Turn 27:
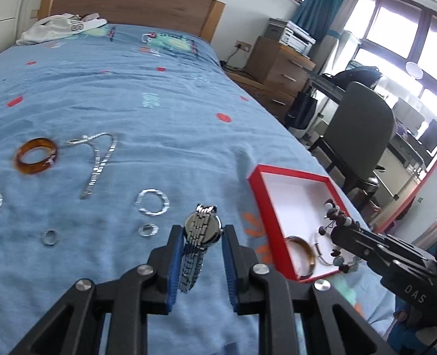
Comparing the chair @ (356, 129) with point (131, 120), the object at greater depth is the chair @ (356, 129).
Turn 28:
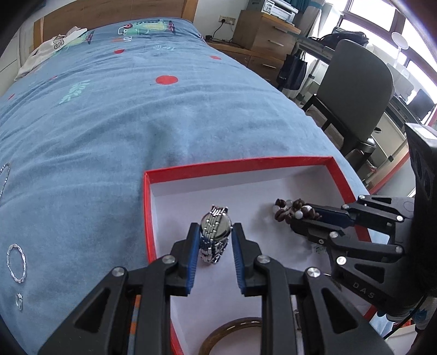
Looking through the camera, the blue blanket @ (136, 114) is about 19.0 centimetres away.
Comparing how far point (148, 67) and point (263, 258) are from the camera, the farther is point (148, 67).
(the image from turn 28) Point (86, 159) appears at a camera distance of 13.7 centimetres.
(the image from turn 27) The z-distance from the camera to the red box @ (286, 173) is 38.4 centimetres.
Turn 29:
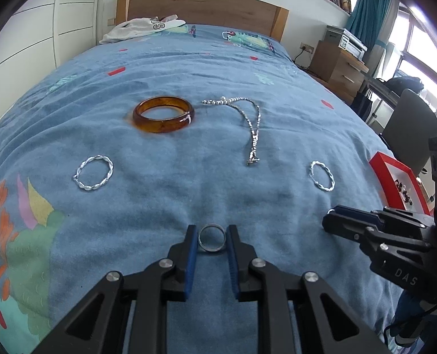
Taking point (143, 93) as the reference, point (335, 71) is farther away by 94.1 centimetres.
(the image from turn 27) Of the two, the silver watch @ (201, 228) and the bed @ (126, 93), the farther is the bed.
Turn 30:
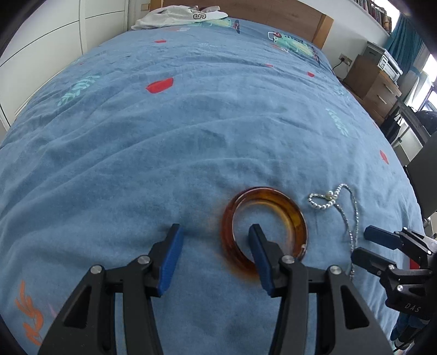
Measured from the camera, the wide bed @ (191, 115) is 17.1 centimetres away.
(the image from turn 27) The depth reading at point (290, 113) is 170.6 centimetres.
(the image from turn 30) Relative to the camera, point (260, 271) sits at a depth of 8.3 centimetres.
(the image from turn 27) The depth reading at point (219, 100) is 64.6 centimetres.
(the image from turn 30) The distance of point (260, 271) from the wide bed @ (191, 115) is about 16.1 centimetres.
